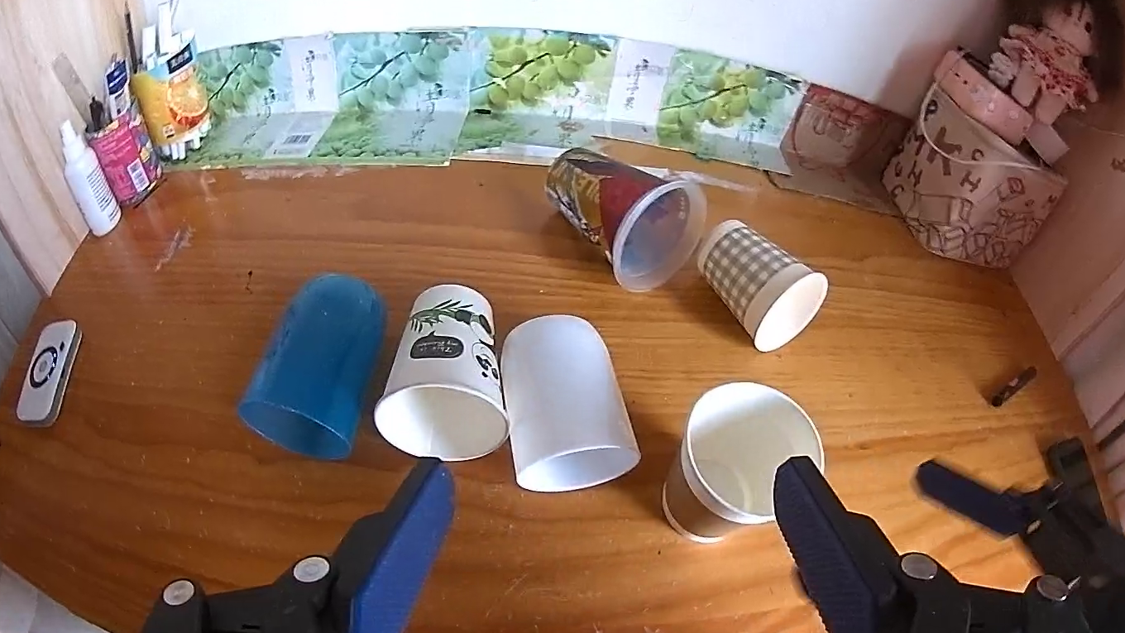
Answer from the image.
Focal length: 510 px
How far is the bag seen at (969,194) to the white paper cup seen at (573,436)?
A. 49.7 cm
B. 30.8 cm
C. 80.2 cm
A. 49.7 cm

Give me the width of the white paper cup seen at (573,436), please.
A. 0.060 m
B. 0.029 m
A. 0.060 m

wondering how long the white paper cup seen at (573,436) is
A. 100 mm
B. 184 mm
A. 100 mm

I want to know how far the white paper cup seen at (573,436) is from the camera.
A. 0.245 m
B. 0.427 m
A. 0.245 m

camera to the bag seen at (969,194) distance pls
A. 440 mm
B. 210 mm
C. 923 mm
A. 440 mm

